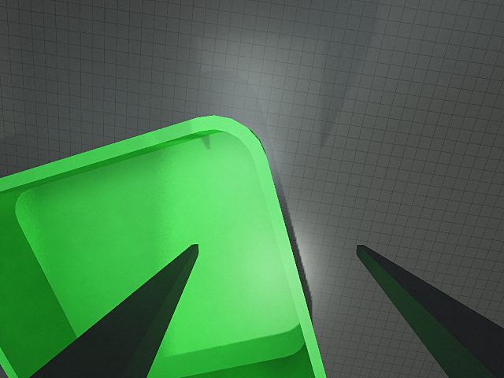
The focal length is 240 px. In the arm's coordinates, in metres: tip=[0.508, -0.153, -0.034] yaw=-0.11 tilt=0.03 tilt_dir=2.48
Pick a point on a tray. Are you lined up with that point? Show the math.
Tray: pixel (139, 231)
Where the gripper would land: (274, 230)
Error right in the image ≈ -0.099 m
Error up in the image ≈ -0.020 m
Image right, in the arm's axes = (cos(yaw), sin(yaw)) = (cos(-0.11), sin(-0.11)) = (0.994, -0.110)
Image up, in the arm's axes = (-sin(yaw), cos(yaw)) = (0.110, 0.994)
Move = error right × image right + error up × image up = -0.099 × (0.994, -0.110) + (-0.020) × (0.110, 0.994) = (-0.101, -0.009) m
New position = tip + move = (0.508, -0.153) + (-0.101, -0.009) = (0.407, -0.162) m
Length of the move = √((-0.101)² + (-0.009)²) = 0.101 m
Lined up (within 0.02 m)? 0.101 ≥ 0.02, so no
